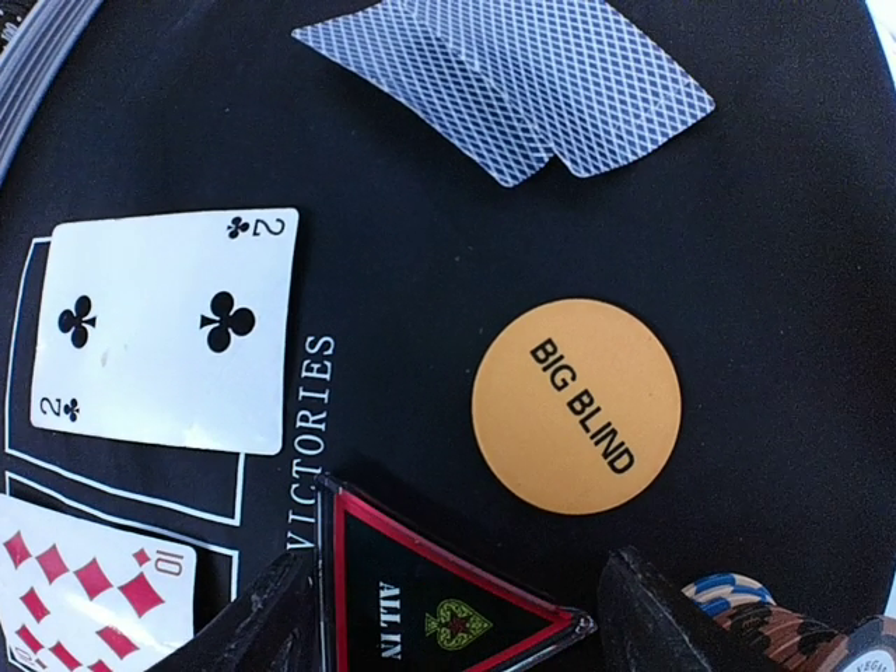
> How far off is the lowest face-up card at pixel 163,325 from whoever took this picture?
4.3 inches
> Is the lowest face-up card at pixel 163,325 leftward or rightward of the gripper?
left
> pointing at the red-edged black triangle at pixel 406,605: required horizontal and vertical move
left: 0.4 inches, down: 0.1 inches
